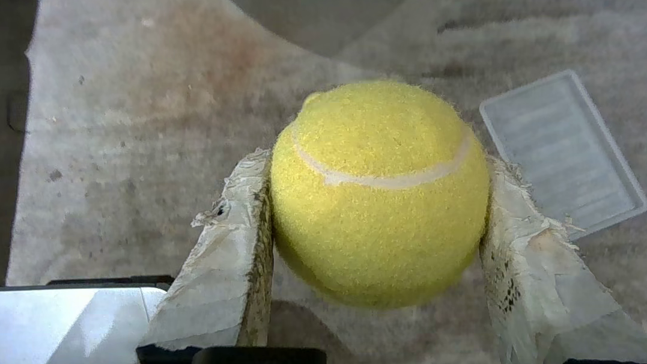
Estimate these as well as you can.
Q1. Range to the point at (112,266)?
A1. 70.4 cm

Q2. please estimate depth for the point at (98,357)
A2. 42.2 cm

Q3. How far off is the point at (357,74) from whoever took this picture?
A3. 72.6 cm

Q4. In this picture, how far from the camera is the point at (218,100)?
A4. 74.9 cm

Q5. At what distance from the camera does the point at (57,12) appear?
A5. 83.3 cm

